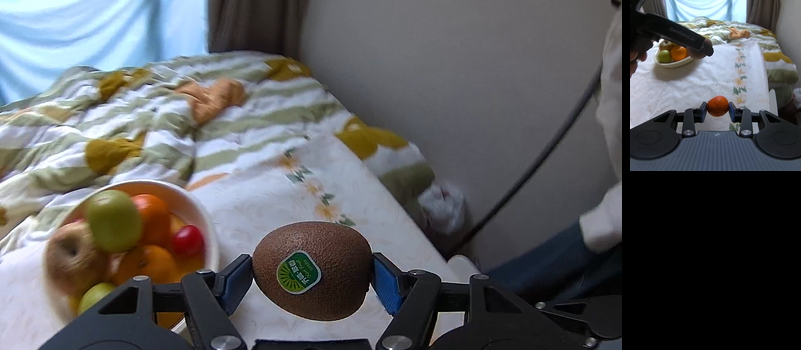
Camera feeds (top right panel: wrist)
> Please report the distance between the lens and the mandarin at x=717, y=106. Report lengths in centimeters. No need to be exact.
12 centimeters
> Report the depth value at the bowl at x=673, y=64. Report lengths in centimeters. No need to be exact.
27 centimeters
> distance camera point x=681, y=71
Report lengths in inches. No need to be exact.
12 inches
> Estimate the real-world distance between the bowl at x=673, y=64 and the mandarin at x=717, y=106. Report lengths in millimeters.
218 millimeters
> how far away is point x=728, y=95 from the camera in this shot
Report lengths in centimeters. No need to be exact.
24 centimeters
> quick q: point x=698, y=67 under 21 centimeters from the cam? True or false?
false
